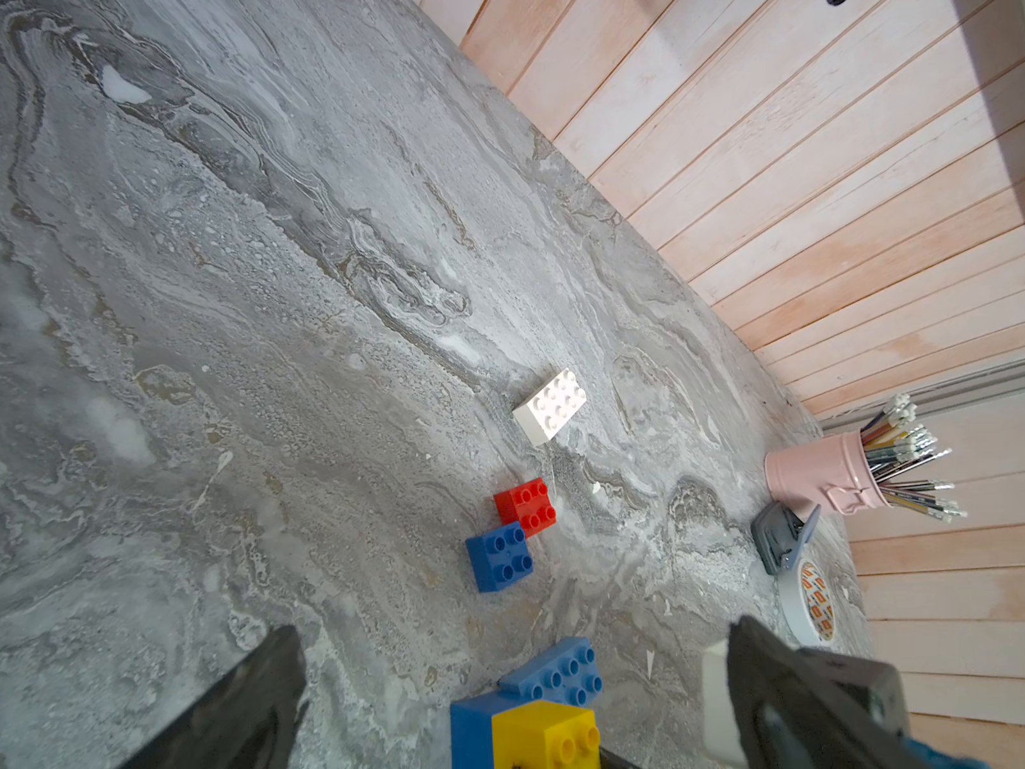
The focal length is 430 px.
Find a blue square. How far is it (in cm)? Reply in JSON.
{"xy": [499, 554], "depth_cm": 26.0}
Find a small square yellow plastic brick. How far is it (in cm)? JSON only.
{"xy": [546, 735], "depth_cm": 18.4}
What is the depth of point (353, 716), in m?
0.203
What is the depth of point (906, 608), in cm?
66.5
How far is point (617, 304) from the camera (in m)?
0.480
